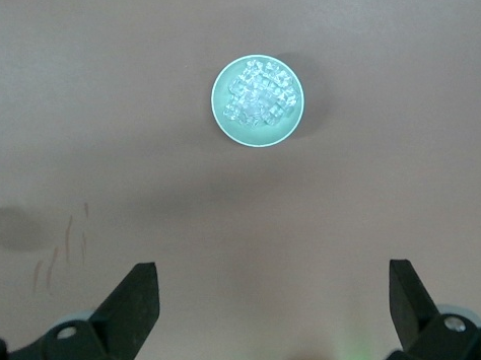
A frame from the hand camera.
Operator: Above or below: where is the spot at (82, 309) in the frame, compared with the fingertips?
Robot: below
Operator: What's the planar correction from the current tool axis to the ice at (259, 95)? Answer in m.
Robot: 0.046 meters to the left / 0.054 meters up
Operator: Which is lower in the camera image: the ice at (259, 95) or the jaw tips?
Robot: the jaw tips
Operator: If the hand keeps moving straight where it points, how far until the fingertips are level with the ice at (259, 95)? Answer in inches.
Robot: 17.2 inches
